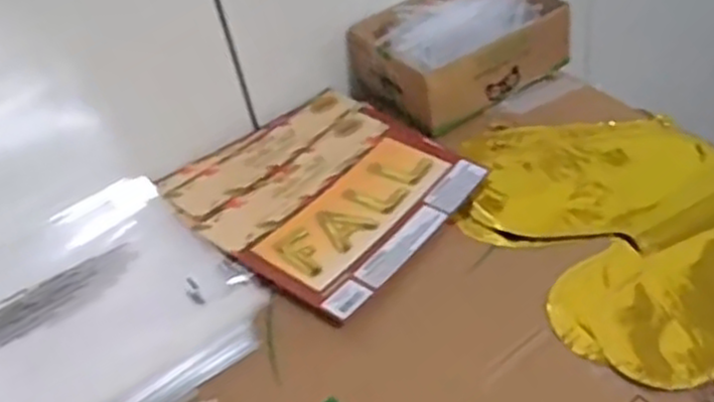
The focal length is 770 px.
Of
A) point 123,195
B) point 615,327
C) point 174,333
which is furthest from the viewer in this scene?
point 123,195

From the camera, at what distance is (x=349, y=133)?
2.325 ft

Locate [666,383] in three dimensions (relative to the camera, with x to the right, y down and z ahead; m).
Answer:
(0.202, 0.119, 0.486)

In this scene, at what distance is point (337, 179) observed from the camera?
0.67m

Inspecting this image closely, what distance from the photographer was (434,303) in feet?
1.86

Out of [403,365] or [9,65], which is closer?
[403,365]

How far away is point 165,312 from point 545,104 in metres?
0.39

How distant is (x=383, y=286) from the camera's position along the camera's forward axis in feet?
1.91

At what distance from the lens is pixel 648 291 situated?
532 mm

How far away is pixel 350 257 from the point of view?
60.6 cm

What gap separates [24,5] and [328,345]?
1.116ft

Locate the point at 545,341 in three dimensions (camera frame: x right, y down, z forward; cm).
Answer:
(13.2, 9.7, 52.7)

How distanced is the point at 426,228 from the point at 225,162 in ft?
0.68

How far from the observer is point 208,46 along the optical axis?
68.3cm

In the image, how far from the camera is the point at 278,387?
0.54m

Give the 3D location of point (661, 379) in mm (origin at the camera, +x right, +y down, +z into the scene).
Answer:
(200, 117, 488)

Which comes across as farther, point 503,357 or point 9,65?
point 9,65

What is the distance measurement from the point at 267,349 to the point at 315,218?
0.403 feet

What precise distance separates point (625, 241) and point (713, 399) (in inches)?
5.50

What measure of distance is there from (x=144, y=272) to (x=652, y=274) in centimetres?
37.6

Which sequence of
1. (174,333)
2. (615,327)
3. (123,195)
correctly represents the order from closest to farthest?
(615,327)
(174,333)
(123,195)

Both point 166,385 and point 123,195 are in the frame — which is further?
point 123,195

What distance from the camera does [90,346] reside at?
1.890 ft
